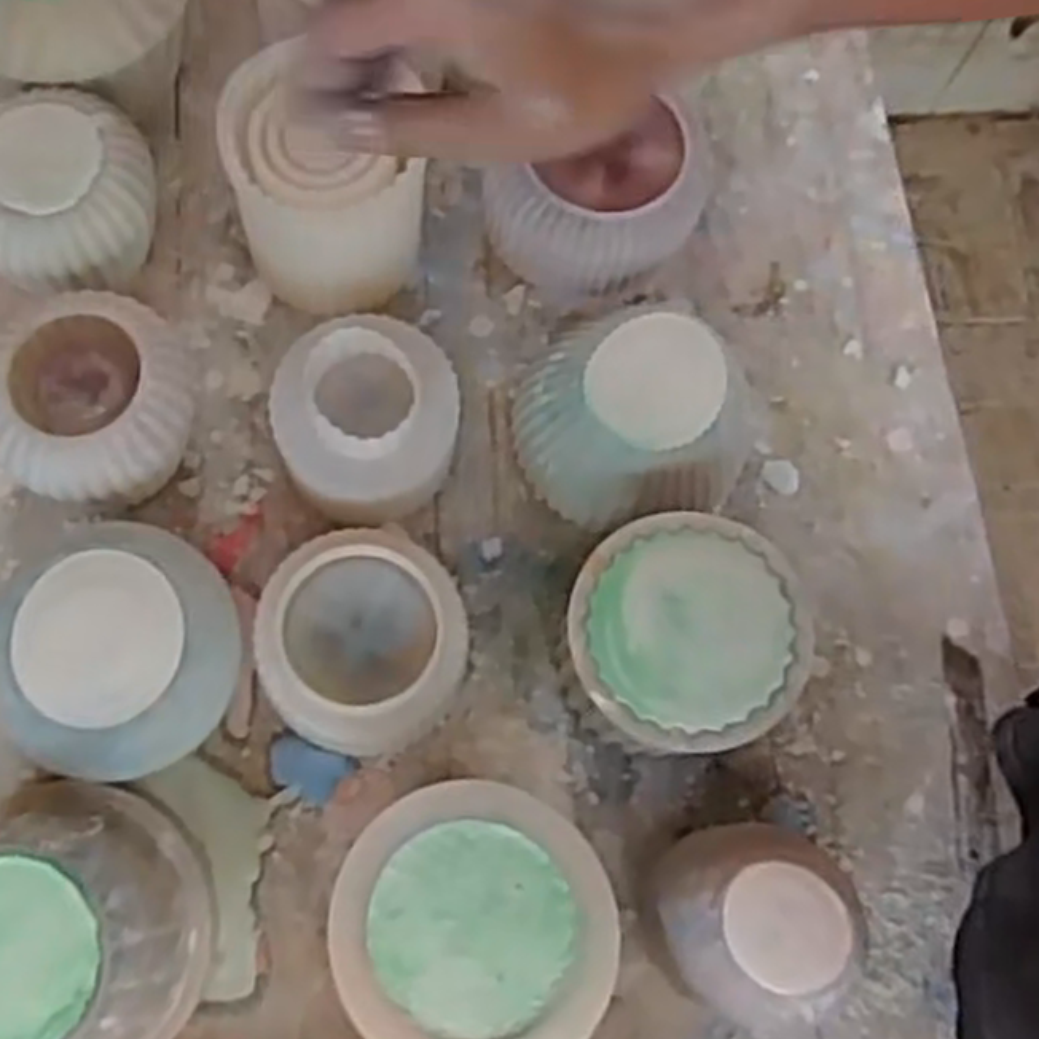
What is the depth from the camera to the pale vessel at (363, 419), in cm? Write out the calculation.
Edges: (363, 314), (363, 525)
Real size parallel to the image plane ≈ 9.8 cm
Size in pixels = 525 − 314 = 211 px
Focal length ≈ 1240 px
Depth = focal length × real size / size in pixels = 1240 × 9.8 / 211 = 57.6 cm
